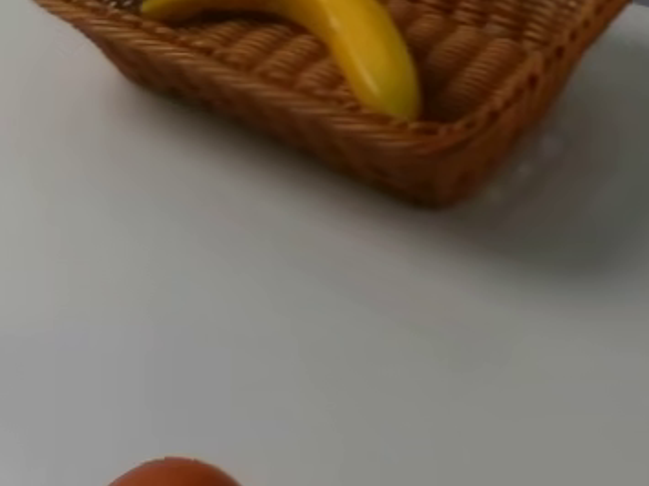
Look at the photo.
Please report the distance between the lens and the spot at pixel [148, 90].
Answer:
0.634 meters
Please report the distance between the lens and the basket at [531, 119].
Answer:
0.560 meters
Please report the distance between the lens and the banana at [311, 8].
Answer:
0.612 meters
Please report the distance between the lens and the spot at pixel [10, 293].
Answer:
0.522 meters
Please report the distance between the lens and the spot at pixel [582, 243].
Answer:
0.530 meters
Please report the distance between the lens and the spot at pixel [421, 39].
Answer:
0.638 meters
